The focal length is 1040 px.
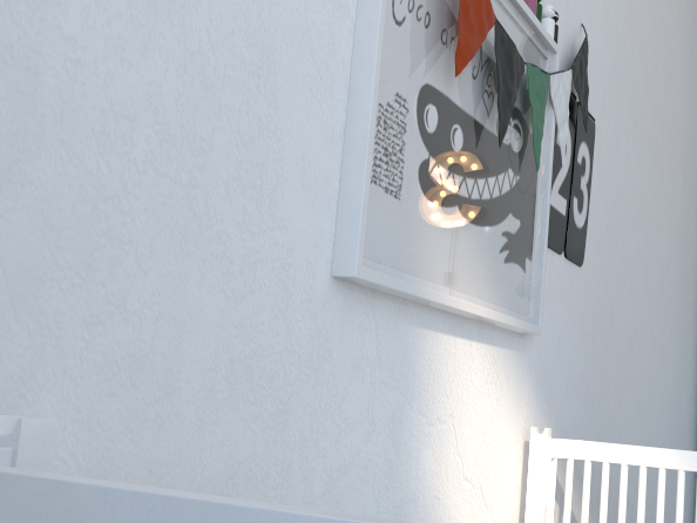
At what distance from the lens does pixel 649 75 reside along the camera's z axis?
8.65 ft

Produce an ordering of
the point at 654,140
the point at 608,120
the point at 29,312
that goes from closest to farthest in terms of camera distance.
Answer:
the point at 29,312
the point at 608,120
the point at 654,140

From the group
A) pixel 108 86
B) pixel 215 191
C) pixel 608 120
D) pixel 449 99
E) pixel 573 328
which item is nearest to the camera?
pixel 108 86

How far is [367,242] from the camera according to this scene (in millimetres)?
1108

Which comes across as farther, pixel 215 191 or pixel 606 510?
pixel 606 510

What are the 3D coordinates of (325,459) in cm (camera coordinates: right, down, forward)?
(-2, 20, 109)

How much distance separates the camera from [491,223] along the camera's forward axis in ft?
4.82

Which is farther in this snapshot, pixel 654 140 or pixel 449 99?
pixel 654 140

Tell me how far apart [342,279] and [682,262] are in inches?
91.9

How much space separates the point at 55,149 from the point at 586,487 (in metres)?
1.26

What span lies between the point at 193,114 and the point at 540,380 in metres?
1.10

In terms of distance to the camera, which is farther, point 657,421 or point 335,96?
point 657,421

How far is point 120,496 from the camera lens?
0.46m

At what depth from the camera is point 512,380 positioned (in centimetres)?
165

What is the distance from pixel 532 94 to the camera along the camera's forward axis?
1.58 metres

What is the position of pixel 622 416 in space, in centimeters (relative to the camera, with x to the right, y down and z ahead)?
(65, 37, 243)

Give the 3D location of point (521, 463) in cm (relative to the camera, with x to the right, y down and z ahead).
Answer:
(29, 33, 171)

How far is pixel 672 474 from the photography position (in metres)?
3.12

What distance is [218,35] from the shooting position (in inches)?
35.0

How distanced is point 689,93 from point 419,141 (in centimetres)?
229

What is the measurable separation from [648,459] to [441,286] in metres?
0.62

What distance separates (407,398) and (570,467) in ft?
1.91

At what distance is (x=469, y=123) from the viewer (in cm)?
138
